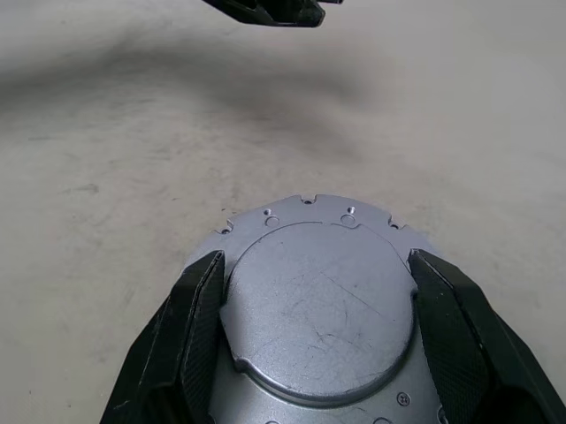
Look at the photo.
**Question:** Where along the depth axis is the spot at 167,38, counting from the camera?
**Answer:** 26.2 centimetres.

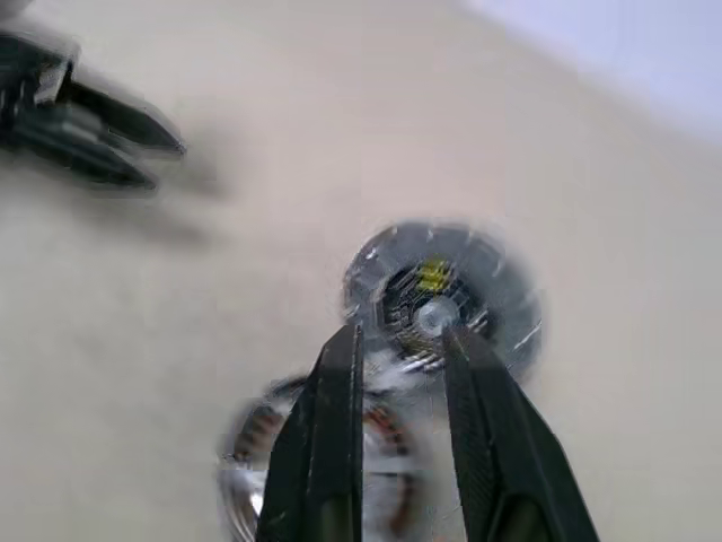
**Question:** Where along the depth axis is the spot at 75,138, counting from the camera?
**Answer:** 21.2 centimetres.

